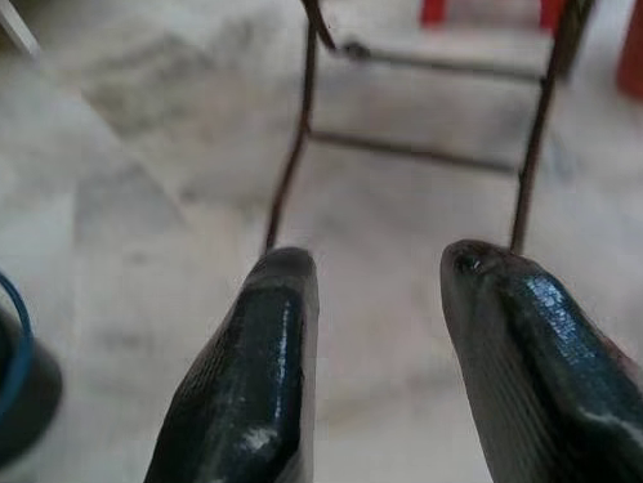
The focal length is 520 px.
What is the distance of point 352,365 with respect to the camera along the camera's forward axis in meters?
0.81

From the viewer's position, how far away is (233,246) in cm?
95.5

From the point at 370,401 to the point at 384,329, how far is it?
11.8 cm

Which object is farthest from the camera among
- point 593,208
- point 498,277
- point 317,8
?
point 593,208

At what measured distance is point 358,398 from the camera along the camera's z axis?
2.578 ft

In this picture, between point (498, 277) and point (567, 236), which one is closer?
point (498, 277)

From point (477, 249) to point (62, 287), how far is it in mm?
1007

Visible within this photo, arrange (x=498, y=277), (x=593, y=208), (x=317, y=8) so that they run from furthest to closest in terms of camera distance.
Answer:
(x=593, y=208) > (x=317, y=8) > (x=498, y=277)

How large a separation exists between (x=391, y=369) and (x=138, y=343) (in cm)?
42.1

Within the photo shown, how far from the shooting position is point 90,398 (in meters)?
0.85

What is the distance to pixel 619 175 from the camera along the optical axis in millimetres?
944

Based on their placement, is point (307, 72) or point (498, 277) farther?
point (307, 72)

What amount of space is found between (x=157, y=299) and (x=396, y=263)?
1.374 feet

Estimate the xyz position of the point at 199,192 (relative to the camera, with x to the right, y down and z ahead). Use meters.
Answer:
(-0.243, -0.095, 1.047)

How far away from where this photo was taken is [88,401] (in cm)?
84.7

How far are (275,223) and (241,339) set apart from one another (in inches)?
32.57

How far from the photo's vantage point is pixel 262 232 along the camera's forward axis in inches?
37.97

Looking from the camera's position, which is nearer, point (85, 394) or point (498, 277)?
point (498, 277)

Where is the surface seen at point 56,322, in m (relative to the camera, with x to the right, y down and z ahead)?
(-0.467, 0.144, 0.923)

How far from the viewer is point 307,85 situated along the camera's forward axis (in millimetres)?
830

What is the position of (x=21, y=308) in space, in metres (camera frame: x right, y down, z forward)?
(-0.436, 0.098, 0.763)

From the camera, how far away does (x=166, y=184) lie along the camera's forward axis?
42.21 inches

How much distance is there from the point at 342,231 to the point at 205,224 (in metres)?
0.26
